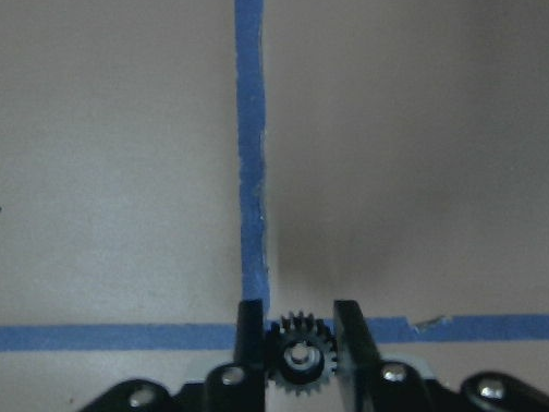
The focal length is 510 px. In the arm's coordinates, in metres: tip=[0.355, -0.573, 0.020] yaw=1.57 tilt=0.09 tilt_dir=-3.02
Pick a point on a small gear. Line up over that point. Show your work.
Small gear: pixel (300, 343)
Spot straight below the gripper: (297, 334)
Error right in the image ≈ 0.000 m
Error up in the image ≈ 0.001 m
Image right, in the arm's axes = (cos(yaw), sin(yaw)) = (cos(1.57), sin(1.57)) = (0.001, 1.000)
Image up, in the arm's axes = (-sin(yaw), cos(yaw)) = (-1.000, 0.001)
Move = error right * image right + error up * image up = 0.000 * (0.001, 1.000) + 0.001 * (-1.000, 0.001) = (-0.001, 0.000) m
Goal = tip + move = (0.355, -0.573) + (-0.001, 0.000) = (0.354, -0.573) m
Length of the move = sqrt((-0.001)^2 + 0.000^2) = 0.001 m
Lined up before moving (within 0.02 m)? 0.001 < 0.02, so yes
